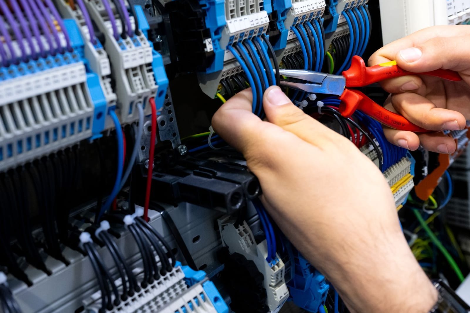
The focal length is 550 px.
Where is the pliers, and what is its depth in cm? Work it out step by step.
Location: (356, 96)
Edge pixels: (281, 81), (460, 80)
Size in the image = sqrt((460 - 281)**2 + (81 - 80)**2) = 179 px
Actual size ~ 17.5 cm
Distance from the camera = focal length * actual size / size in the image = 550 * 17.5 / 179 = 53.8 cm
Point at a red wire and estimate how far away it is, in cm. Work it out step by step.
Location: (151, 157)
Edge pixels: (146, 221), (154, 99)
Size in the image = sqrt((154 - 146)**2 + (221 - 99)**2) = 122 px
Actual size ~ 9.8 cm
Distance from the camera = focal length * actual size / size in the image = 550 * 9.8 / 122 = 44.2 cm
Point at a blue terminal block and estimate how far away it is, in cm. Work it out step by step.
Location: (91, 80)
Edge pixels: (70, 19), (100, 135)
Size in the image = sqrt((100 - 70)**2 + (135 - 19)**2) = 120 px
Actual size ~ 8.5 cm
Distance from the camera = focal length * actual size / size in the image = 550 * 8.5 / 120 = 39.0 cm
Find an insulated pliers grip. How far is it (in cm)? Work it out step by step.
Location: (386, 73)
Edge pixels: (342, 73), (460, 76)
Size in the image = sqrt((460 - 342)**2 + (76 - 73)**2) = 118 px
Actual size ~ 11.4 cm
Distance from the camera = focal length * actual size / size in the image = 550 * 11.4 / 118 = 53.1 cm
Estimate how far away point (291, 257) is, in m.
0.526
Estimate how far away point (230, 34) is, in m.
0.472
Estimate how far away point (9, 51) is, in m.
0.363
